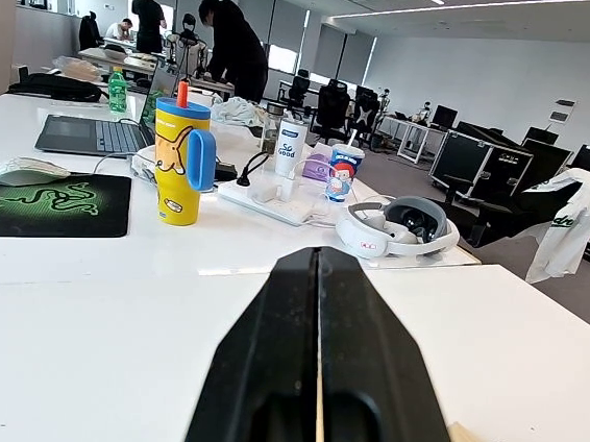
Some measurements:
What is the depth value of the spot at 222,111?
163.4 cm.

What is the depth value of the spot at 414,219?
77.1 cm.

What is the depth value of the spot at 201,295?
43.8 cm.

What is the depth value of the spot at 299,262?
8.6 cm.

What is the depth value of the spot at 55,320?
35.3 cm.

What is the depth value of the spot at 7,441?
23.9 cm.

